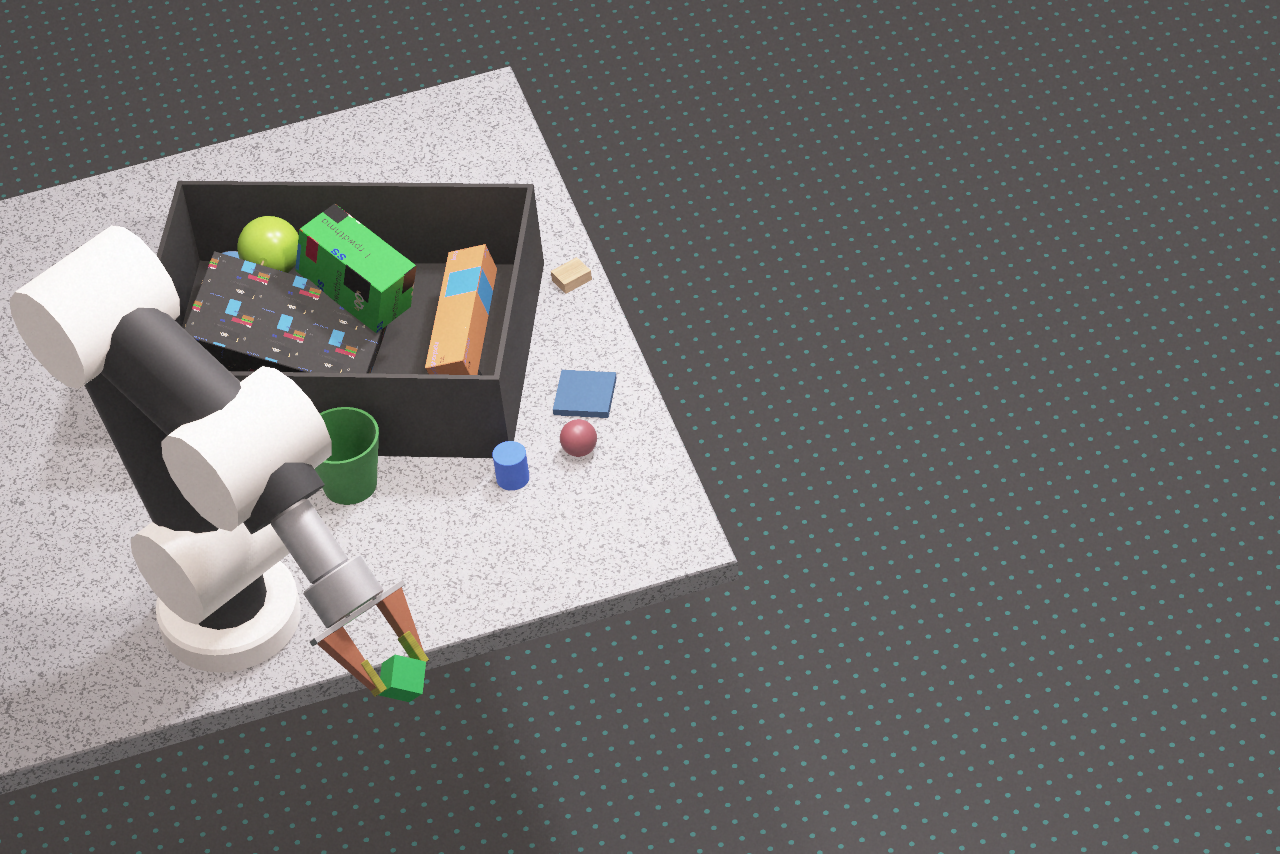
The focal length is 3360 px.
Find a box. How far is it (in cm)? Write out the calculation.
Pixel: (355, 268)
Edges: (303, 227), (407, 308)
Size in the image = √((407 − 303)² + (308 − 227)²) = 132 px
Physical size ≈ 14.1 cm
Distance from the camera = focal length × physical size ÷ size in the image = 3360 × 14.1 ÷ 132 = 358.9 cm
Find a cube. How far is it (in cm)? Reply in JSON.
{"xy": [402, 678], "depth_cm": 317.6}
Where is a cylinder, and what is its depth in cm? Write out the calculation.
Pixel: (511, 465)
Edges: (507, 441), (514, 489)
Size in the image = √((514 − 507)² + (489 − 441)²) = 49 px
Physical size ≈ 5.1 cm
Distance from the camera = focal length × physical size ÷ size in the image = 3360 × 5.1 ÷ 49 = 349.7 cm
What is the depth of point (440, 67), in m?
5.15
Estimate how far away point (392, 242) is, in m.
3.76
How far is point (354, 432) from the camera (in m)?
3.54
